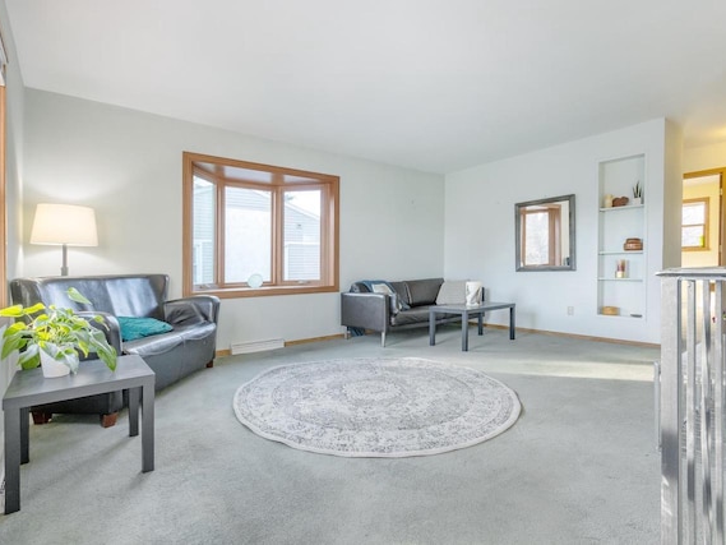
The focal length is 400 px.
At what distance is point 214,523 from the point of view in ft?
4.80

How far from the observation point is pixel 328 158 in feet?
17.1

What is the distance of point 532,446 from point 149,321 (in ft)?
9.29

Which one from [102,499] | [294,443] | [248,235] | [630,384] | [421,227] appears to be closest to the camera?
[102,499]

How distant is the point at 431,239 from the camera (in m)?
6.55

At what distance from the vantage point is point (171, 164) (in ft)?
13.0

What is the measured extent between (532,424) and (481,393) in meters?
0.53

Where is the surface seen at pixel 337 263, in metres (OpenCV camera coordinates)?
(-0.34, -0.12, 5.24)

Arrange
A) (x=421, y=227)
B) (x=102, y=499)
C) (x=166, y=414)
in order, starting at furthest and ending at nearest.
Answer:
1. (x=421, y=227)
2. (x=166, y=414)
3. (x=102, y=499)

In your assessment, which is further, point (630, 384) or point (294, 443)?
point (630, 384)

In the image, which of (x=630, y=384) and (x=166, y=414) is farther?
(x=630, y=384)

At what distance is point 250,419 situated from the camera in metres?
2.42

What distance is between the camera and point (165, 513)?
1.52 meters

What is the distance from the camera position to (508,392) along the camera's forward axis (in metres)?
2.92

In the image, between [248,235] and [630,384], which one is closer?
[630,384]

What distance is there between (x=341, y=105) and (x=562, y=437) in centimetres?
320

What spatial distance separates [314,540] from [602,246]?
199 inches

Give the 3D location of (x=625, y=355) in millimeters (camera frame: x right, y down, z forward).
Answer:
(2724, 861, 4178)

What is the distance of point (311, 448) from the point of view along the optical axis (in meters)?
2.03

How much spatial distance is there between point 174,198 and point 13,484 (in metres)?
2.97

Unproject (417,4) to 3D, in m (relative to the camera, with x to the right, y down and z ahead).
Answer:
(0.32, -1.57, 2.34)

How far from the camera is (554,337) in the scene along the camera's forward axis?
5.21 meters

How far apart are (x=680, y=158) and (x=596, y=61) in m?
2.77
